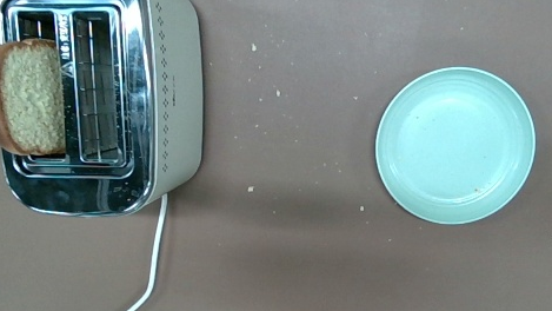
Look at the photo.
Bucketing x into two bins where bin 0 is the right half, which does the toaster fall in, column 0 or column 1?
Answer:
column 1
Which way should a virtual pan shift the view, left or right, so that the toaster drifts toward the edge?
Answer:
right
